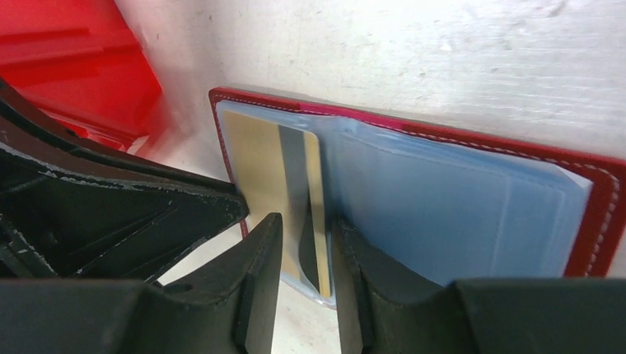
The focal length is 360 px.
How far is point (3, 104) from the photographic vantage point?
0.130m

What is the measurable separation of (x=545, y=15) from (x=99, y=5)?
0.224 meters

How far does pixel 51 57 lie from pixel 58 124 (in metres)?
0.046

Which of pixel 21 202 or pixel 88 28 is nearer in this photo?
pixel 21 202

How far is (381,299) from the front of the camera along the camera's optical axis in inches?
2.43

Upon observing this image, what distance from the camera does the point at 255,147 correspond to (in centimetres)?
16.3

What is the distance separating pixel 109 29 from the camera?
0.202 m

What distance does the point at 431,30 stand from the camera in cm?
9.8

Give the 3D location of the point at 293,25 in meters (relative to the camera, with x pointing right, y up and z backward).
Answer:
(-0.007, 0.055, -0.129)

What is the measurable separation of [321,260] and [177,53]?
0.430ft

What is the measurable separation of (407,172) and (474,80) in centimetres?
3.6

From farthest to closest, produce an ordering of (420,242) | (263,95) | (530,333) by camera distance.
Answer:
1. (263,95)
2. (420,242)
3. (530,333)

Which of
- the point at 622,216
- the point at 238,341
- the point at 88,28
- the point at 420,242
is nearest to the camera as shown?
the point at 238,341

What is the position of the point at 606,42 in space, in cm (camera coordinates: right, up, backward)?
(6.2, 2.8, -7.4)

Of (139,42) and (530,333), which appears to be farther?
(139,42)

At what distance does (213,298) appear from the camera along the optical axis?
61 mm

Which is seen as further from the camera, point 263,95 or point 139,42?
point 139,42

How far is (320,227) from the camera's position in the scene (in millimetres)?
154

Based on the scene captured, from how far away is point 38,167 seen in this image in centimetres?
12.1

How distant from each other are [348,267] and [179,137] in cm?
17.2

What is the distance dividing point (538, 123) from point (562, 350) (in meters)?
0.075

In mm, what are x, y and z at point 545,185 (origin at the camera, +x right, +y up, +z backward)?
(60, -2, -91)

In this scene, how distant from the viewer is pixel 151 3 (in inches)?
7.39
